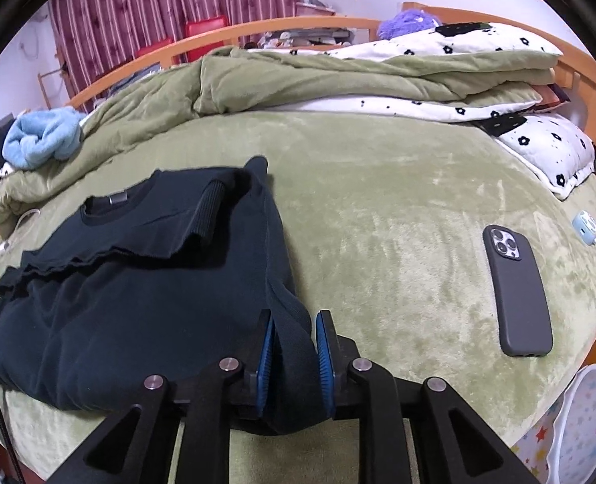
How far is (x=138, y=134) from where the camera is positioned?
49.5 cm

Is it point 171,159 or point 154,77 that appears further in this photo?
point 154,77

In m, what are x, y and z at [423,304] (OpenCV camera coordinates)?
(0.101, 0.049, 0.175)

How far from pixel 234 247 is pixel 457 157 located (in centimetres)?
36.0

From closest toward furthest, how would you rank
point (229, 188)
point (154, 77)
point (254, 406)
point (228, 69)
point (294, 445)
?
point (254, 406), point (294, 445), point (229, 188), point (228, 69), point (154, 77)

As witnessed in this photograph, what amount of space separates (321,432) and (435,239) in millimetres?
196

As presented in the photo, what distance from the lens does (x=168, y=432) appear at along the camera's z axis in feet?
0.16

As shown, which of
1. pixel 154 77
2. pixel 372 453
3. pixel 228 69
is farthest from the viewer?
pixel 154 77

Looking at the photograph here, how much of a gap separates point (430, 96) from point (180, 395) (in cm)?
63.3

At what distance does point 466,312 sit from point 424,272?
0.05m

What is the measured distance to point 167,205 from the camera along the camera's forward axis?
0.930 feet

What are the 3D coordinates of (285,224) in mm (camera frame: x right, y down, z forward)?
(-12, -18, 249)

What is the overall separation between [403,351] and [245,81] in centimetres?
57.1

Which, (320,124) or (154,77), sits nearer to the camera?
(320,124)

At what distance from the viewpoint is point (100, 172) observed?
0.47 m

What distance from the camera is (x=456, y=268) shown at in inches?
7.62

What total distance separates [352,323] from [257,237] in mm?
109

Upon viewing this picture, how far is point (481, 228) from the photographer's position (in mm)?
221

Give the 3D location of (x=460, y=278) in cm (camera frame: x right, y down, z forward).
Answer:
(14.7, 3.1, 18.7)

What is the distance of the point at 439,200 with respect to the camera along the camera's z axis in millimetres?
252

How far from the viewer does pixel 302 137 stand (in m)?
0.38

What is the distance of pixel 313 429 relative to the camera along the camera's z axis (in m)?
0.13
